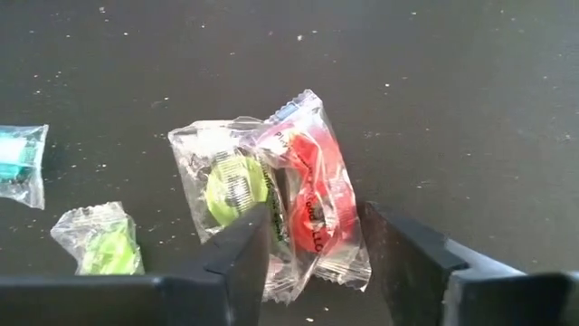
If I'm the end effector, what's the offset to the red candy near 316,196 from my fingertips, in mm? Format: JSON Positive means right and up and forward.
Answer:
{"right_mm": -4, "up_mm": 12, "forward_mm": -9}
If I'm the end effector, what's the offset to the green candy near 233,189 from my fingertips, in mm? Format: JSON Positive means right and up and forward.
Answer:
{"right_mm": -32, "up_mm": 11, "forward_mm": -4}
